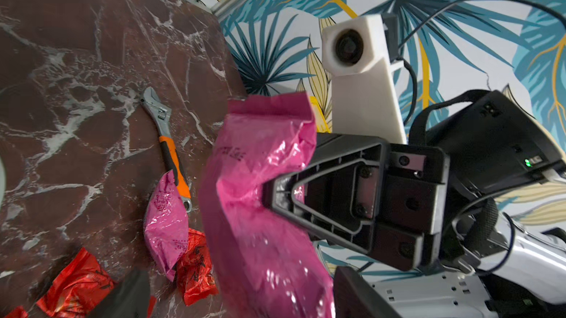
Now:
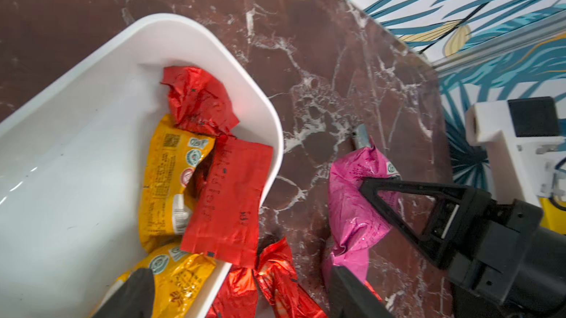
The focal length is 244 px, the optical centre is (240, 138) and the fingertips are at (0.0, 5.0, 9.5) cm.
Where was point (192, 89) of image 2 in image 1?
out of view
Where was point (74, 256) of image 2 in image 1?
out of view
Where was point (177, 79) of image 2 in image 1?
out of view
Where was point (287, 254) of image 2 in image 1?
[91, 264]
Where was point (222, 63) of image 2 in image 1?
out of view
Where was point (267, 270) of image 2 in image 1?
[67, 298]
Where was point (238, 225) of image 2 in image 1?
out of view
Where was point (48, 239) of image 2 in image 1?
out of view
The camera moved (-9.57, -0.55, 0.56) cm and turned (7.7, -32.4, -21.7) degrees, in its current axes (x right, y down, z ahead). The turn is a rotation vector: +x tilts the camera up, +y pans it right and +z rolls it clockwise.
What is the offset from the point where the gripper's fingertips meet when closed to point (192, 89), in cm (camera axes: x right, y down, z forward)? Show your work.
Same point in image 1: out of view, so can't triangulate
Depth: about 23.0 cm
Right of the camera: about -4.5 cm
Down from the camera: about -4.4 cm
Offset = (right, down, depth) - fingertips = (-4.5, -4.4, 23.0) - (0.0, 5.0, 9.5) = (-4.5, -9.4, 13.5) cm
Would the fingertips close on that exact spot? no
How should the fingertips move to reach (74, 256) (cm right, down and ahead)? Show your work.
Same point in image 1: out of view, so can't triangulate
Depth: about 18.8 cm
Right of the camera: about -12.8 cm
Down from the camera: about 8.5 cm
Offset = (right, down, depth) - fingertips = (-12.8, 8.5, 18.8) - (0.0, 5.0, 9.5) = (-12.8, 3.5, 9.3) cm
Would the fingertips close on that exact spot? no
